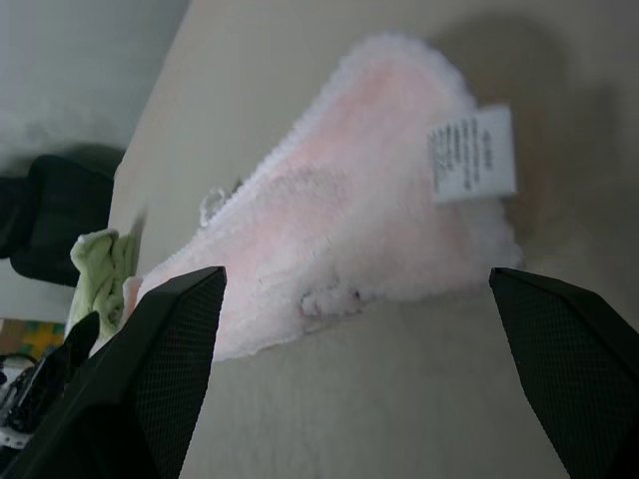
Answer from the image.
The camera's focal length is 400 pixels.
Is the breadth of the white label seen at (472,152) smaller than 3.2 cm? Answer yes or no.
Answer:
yes
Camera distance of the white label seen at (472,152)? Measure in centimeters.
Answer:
Around 10.2 cm.
